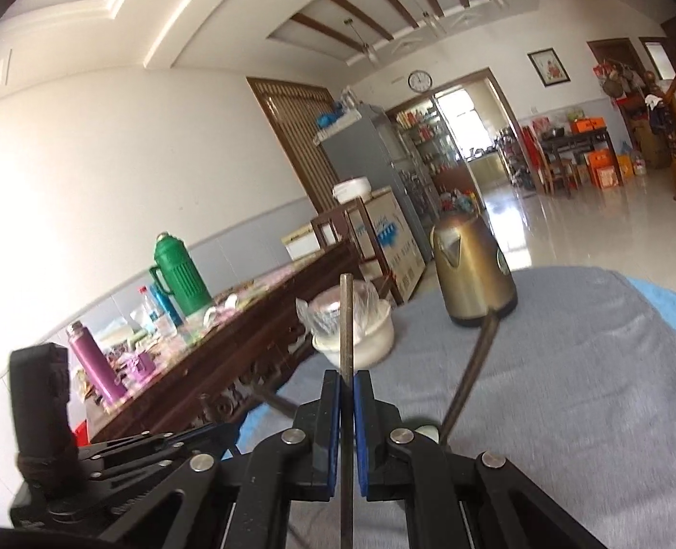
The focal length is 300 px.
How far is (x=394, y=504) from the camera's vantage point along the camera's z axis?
0.873 feet

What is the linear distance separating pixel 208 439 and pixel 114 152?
6.461 ft

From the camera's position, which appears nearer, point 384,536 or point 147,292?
point 384,536

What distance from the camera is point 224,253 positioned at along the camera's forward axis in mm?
1869

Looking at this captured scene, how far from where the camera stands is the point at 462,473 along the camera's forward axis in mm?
64

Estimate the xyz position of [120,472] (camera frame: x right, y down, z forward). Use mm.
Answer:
(-121, 104, 101)

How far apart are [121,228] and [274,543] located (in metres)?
1.793

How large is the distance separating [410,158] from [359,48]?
1689 mm

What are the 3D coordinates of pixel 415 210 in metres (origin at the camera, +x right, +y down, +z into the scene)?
(0.797, -0.668, 2.949)

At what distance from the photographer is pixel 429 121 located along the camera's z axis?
412.0 cm

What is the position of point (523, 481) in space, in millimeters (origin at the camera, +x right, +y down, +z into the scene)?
(50, 54, 52)

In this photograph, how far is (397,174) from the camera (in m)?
2.884

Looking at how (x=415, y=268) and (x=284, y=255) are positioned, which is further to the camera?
(x=415, y=268)

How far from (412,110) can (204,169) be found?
143.89 inches

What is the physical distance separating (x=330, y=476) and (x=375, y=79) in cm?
514.1

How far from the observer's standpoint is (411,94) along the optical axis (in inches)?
154.41

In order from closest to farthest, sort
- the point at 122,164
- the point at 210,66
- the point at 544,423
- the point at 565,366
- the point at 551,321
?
1. the point at 544,423
2. the point at 565,366
3. the point at 551,321
4. the point at 122,164
5. the point at 210,66

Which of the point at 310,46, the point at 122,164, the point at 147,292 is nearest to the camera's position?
the point at 147,292

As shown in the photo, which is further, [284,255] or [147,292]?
[284,255]

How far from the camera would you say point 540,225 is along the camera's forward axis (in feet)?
8.173

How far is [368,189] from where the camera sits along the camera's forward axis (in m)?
2.496

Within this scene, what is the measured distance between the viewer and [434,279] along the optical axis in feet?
8.361

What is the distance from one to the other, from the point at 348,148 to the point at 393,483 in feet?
10.649
